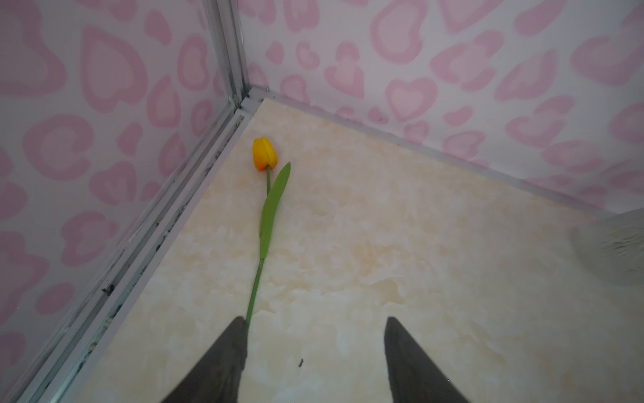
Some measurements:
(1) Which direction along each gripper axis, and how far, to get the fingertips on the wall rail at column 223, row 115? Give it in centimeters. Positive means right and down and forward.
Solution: -15.4, -3.6, 36.2
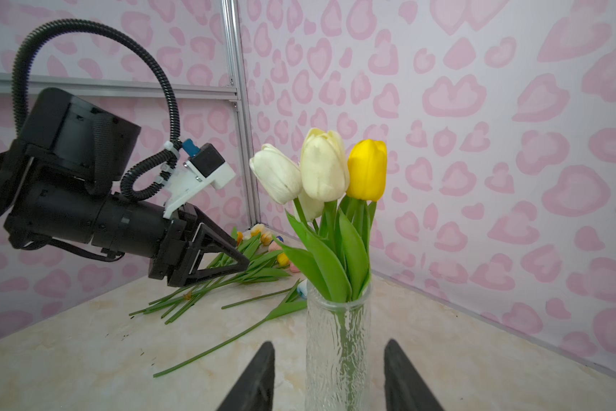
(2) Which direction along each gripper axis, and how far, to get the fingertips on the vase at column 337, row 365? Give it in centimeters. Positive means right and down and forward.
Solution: 1.2, 14.5, 9.0
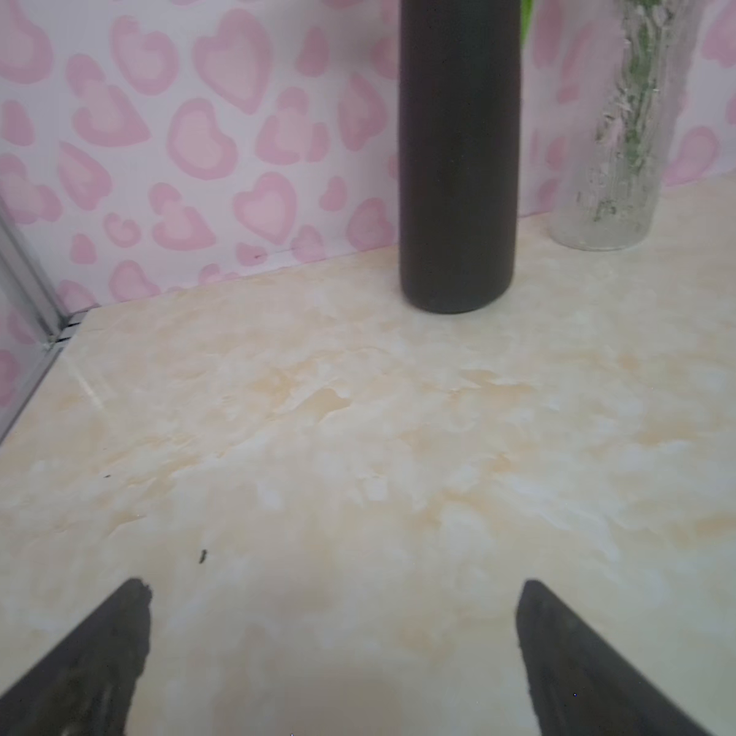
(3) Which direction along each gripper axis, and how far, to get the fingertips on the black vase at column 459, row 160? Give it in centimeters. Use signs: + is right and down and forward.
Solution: 9.6, -8.0, 25.5
